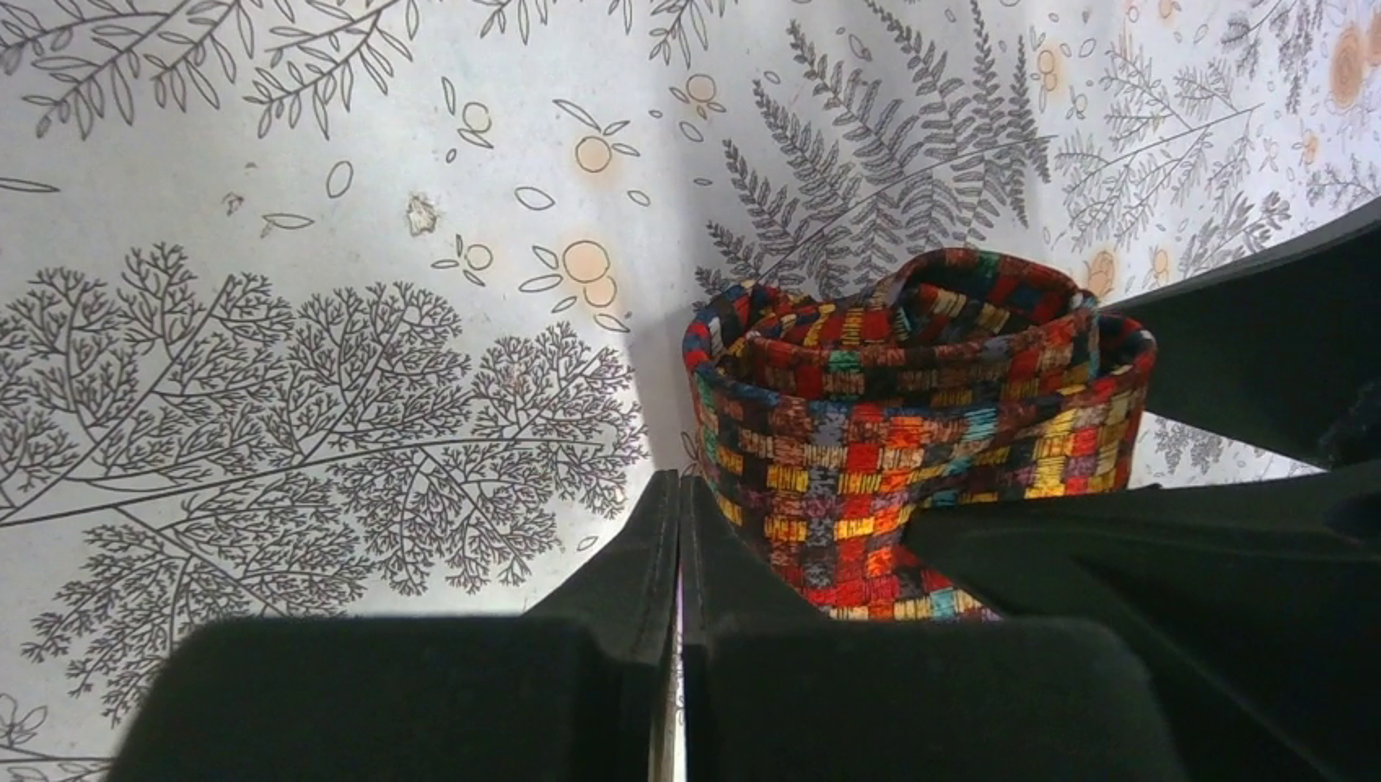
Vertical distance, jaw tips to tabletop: 2.8 centimeters
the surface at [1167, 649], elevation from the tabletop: 10.1 centimeters
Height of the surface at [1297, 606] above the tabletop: 11.7 centimeters
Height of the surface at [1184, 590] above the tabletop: 10.3 centimeters
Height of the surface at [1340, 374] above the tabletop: 9.1 centimeters
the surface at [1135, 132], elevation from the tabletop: 0.0 centimeters
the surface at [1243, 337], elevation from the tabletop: 7.4 centimeters
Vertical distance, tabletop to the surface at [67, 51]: 0.0 centimeters
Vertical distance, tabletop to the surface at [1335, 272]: 9.0 centimeters
